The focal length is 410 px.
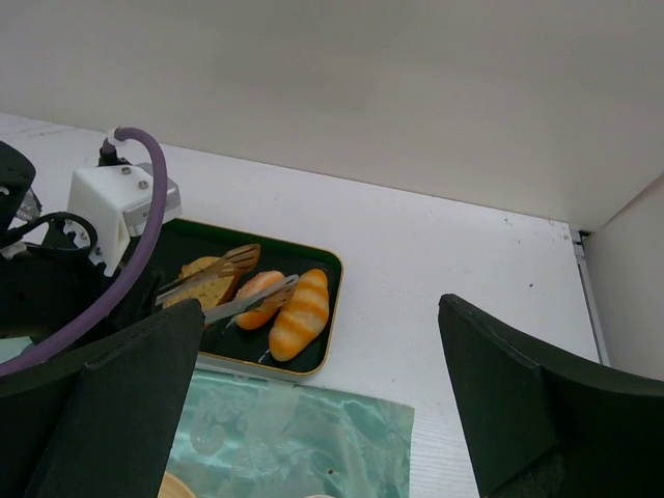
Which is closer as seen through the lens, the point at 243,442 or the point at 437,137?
the point at 243,442

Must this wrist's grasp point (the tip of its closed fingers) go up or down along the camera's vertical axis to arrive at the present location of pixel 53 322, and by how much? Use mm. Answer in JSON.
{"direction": "down", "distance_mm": 26}

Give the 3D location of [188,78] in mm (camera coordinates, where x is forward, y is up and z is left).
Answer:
(565, 241, 202)

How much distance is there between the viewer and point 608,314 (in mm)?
634

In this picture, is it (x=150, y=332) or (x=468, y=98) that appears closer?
(x=150, y=332)

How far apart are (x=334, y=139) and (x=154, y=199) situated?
0.415m

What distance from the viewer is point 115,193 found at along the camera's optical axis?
258 millimetres

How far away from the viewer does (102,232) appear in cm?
26.4

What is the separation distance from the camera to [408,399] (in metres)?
0.493

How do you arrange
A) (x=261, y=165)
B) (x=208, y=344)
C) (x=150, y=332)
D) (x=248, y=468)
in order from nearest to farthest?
(x=150, y=332), (x=248, y=468), (x=208, y=344), (x=261, y=165)

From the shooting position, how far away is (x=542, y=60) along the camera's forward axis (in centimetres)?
46.9

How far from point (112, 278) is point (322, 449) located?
0.300m

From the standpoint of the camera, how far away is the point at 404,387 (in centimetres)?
50.1

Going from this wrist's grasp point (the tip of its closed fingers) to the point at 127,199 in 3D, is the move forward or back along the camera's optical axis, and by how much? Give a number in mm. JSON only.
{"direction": "forward", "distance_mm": 108}

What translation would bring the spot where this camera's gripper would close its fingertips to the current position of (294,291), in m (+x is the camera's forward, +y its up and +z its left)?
(0.370, -0.030, 0.045)

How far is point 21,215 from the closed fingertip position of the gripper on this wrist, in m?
0.172

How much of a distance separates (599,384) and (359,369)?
460 mm

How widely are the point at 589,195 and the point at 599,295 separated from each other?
0.165 meters

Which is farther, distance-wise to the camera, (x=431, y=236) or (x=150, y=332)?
(x=431, y=236)

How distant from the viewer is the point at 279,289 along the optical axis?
1.678 feet

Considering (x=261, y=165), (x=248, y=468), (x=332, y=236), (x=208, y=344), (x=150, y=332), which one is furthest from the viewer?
(x=261, y=165)

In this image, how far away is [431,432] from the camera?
47.4 centimetres

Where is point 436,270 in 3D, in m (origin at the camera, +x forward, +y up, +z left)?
(0.604, -0.027, -0.150)

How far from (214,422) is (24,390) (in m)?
0.424

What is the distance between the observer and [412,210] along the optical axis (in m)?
0.663

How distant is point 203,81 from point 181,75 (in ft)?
0.105

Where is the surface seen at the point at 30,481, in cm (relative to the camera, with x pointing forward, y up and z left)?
(6.9, -3.9, 5.2)
